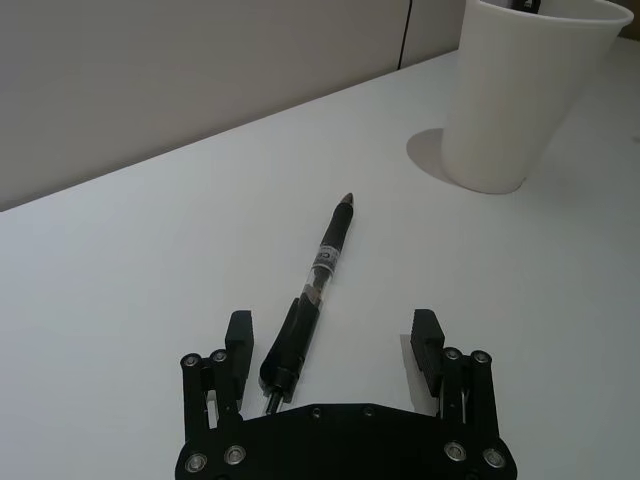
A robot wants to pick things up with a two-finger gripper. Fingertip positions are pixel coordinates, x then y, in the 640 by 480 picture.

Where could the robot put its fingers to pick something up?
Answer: [[290, 264], [355, 281]]

